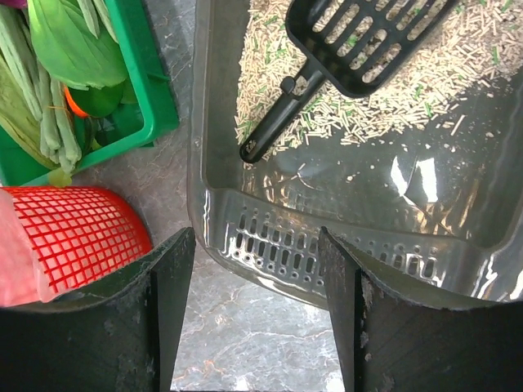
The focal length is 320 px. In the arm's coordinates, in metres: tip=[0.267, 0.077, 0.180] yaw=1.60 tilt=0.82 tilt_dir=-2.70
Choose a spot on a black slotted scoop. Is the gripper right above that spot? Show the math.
Black slotted scoop: pixel (369, 37)
Spot straight below the gripper: (325, 191)
Gap right in the image ~ 0.037 m
Gap up in the image ~ 0.128 m
Image right, in the arm's axes = (cos(yaw), sin(yaw)) = (cos(1.60), sin(1.60)) = (-0.029, 1.000)
Image up, in the arm's axes = (-sin(yaw), cos(yaw)) = (-1.000, -0.029)
Move = gap right * image right + gap up * image up = 0.037 * (-0.029, 1.000) + 0.128 * (-1.000, -0.029) = (-0.129, 0.033) m
Goal = tip + move = (0.267, 0.077) + (-0.129, 0.033) = (0.138, 0.110) m
Length of the move = sqrt((-0.129)**2 + 0.033**2) = 0.133 m
Lined up (within 0.02 m)? 0.133 >= 0.02, so no
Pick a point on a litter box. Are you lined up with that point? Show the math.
Litter box: pixel (431, 203)
Spot straight below the gripper: (325, 191)
Gap right in the image ~ 0.090 m
Gap up in the image ~ -0.007 m
Image right, in the arm's axes = (cos(yaw), sin(yaw)) = (cos(1.60), sin(1.60)) = (-0.029, 1.000)
Image up, in the arm's axes = (-sin(yaw), cos(yaw)) = (-1.000, -0.029)
Move = gap right * image right + gap up * image up = 0.090 * (-0.029, 1.000) + (-0.007) * (-1.000, -0.029) = (0.004, 0.090) m
Goal = tip + move = (0.267, 0.077) + (0.004, 0.090) = (0.271, 0.167) m
Length of the move = sqrt(0.004**2 + 0.090**2) = 0.090 m
Lined up (within 0.02 m)? 0.090 >= 0.02, so no
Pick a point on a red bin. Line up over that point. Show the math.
Red bin: pixel (86, 233)
Spot straight below the gripper: (325, 191)
Gap right in the image ~ -0.215 m
Gap up in the image ~ -0.039 m
Image right, in the arm's axes = (cos(yaw), sin(yaw)) = (cos(1.60), sin(1.60)) = (-0.029, 1.000)
Image up, in the arm's axes = (-sin(yaw), cos(yaw)) = (-1.000, -0.029)
Move = gap right * image right + gap up * image up = -0.215 * (-0.029, 1.000) + (-0.039) * (-1.000, -0.029) = (0.045, -0.214) m
Goal = tip + move = (0.267, 0.077) + (0.045, -0.214) = (0.312, -0.137) m
Length of the move = sqrt(0.045**2 + (-0.214)**2) = 0.219 m
Already lined up (within 0.02 m)? 0.219 >= 0.02, so no
